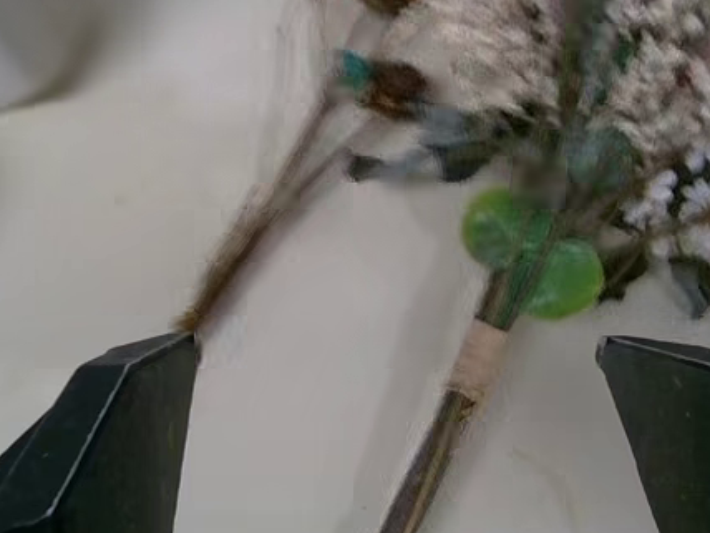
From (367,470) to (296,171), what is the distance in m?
0.104

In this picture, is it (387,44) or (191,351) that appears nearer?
(191,351)

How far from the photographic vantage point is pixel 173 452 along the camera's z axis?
90 millimetres

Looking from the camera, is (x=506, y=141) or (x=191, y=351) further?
(x=506, y=141)

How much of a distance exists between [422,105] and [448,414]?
10.5cm

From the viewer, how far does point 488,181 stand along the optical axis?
0.229 metres

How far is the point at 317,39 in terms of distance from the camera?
25.0cm

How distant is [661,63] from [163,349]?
6.59 inches

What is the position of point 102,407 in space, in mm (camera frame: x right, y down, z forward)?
(-27, 15, 69)

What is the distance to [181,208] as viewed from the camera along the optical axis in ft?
0.750

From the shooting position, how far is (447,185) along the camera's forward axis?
0.229 meters

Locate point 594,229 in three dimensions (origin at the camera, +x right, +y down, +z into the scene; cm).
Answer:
(7.5, -1.1, 20.6)

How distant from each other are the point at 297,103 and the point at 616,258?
123 mm

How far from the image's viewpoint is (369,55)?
0.245 metres

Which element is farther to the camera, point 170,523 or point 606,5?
point 606,5

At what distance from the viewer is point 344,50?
24.4 centimetres

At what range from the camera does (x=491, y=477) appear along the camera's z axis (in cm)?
19.4

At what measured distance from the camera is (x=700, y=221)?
0.206 metres

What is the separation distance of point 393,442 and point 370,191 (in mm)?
85

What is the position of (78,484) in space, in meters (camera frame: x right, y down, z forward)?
(-0.026, 0.021, 0.060)
